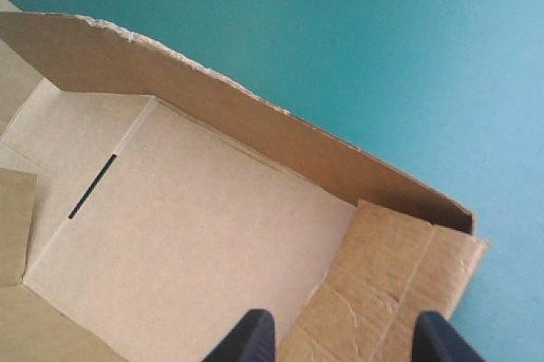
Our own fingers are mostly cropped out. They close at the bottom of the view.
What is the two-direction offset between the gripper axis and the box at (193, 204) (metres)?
Aligning the claw with the box at (193, 204) in gripper coordinates takes 0.105m left and 0.055m down.
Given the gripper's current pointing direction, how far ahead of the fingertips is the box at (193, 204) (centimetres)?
Along where the gripper points, the separation between its tips and the box at (193, 204) is 25.1cm.
